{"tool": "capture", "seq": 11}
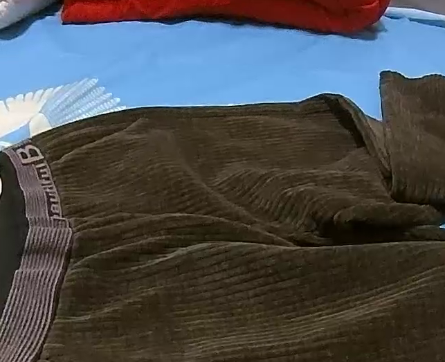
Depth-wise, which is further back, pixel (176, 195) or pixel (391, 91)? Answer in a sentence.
Between pixel (176, 195) and pixel (391, 91), the object deeper in the scene is pixel (391, 91).

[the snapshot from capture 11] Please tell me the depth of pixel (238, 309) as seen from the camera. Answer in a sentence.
Along the camera's viewing axis, pixel (238, 309) is 374 millimeters out.

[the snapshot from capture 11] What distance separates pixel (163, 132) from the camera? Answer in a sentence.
Measured from the camera, pixel (163, 132) is 569 millimeters away.

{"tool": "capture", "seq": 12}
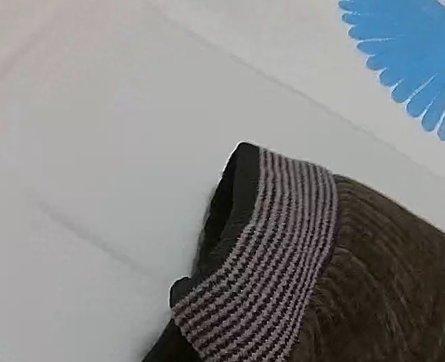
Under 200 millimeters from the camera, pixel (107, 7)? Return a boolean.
False

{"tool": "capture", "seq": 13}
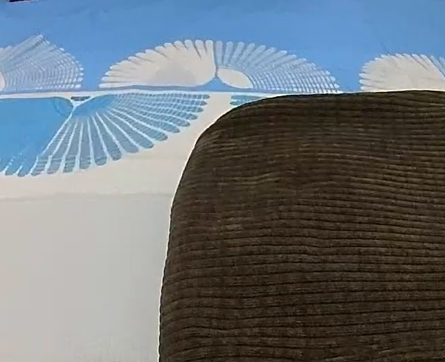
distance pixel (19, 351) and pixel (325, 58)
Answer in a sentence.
The Euclidean distance from pixel (19, 351) to pixel (325, 58) measures 519 millimeters.

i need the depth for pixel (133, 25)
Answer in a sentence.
The range from the camera to pixel (133, 25) is 754 millimeters.

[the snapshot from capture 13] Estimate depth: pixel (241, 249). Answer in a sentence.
From the lens, pixel (241, 249) is about 294 millimeters away.

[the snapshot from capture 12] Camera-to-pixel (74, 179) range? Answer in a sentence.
The camera sees pixel (74, 179) at a depth of 282 millimeters.

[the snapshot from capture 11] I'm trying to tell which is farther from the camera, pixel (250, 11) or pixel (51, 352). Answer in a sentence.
Between pixel (250, 11) and pixel (51, 352), the one lying at greater depth is pixel (250, 11).

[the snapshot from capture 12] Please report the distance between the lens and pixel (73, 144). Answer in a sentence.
Pixel (73, 144) has a depth from the camera of 291 millimeters.

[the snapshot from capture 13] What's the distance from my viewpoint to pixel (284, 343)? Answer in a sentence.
Pixel (284, 343) is at a depth of 248 millimeters.

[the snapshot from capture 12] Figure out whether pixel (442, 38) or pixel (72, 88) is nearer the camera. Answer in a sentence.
Weighing pixel (72, 88) against pixel (442, 38) for camera distance, the nearer is pixel (72, 88).

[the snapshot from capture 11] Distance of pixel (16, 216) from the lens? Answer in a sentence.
Seen from the camera, pixel (16, 216) lies at a depth of 458 millimeters.

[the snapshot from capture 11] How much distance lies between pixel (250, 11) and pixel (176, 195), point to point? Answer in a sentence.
A straight line from pixel (250, 11) to pixel (176, 195) would be 518 millimeters long.

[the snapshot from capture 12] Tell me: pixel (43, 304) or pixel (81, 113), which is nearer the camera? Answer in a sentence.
Looking at pixel (43, 304) and pixel (81, 113), what sits nearer the lens is pixel (43, 304).

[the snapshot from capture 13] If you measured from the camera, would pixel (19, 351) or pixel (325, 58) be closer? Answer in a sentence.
Of the two, pixel (19, 351) and pixel (325, 58), the one nearest the camera is pixel (19, 351).

